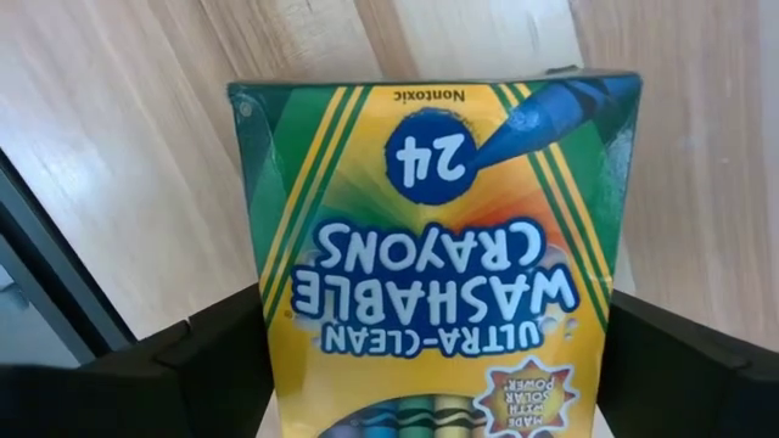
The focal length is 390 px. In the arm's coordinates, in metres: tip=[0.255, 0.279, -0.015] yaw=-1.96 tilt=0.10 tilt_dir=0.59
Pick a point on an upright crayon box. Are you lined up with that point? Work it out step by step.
Upright crayon box: pixel (433, 254)
Going straight down, the gripper lands at: (433, 289)
Gap right in the image ≈ -0.001 m
Gap up in the image ≈ 0.026 m
Image right, in the arm's axes = (cos(yaw), sin(yaw)) = (cos(-1.96), sin(-1.96)) = (-0.379, -0.925)
Image up, in the arm's axes = (-sin(yaw), cos(yaw)) = (0.925, -0.379)
Move = gap right * image right + gap up * image up = -0.001 * (-0.379, -0.925) + 0.026 * (0.925, -0.379) = (0.024, -0.009) m
Target = tip + move = (0.255, 0.279) + (0.024, -0.009) = (0.279, 0.270) m
Distance to move = sqrt(0.024^2 + (-0.009)^2) = 0.026 m
Lined up (within 0.02 m)? 0.026 >= 0.02, so no
